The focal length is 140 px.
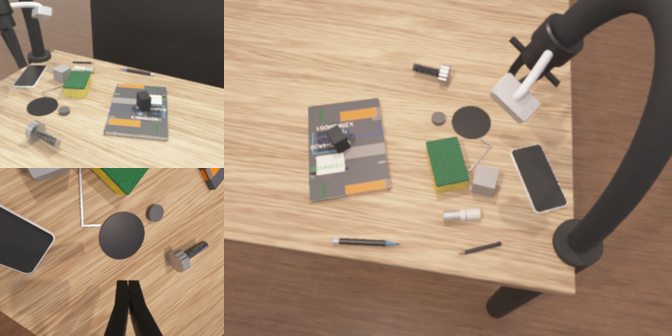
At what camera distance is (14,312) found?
0.232 metres

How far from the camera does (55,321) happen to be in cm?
26.5

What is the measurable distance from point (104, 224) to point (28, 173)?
0.118 meters

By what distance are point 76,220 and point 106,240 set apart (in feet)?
0.195

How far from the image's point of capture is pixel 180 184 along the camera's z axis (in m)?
0.251

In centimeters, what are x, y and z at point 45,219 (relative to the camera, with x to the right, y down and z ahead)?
(-9.5, -4.7, 19.7)

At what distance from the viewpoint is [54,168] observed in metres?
0.144

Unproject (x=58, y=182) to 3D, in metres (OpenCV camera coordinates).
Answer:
(-0.073, -0.095, 0.186)

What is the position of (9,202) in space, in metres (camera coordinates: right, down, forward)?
(-0.129, -0.063, 0.177)

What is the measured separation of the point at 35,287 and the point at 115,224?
16.4 centimetres

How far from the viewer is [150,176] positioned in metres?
0.225

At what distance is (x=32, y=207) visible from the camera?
0.615ft

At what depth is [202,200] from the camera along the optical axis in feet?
0.924

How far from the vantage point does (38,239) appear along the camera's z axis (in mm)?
197

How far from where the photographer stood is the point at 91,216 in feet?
0.713
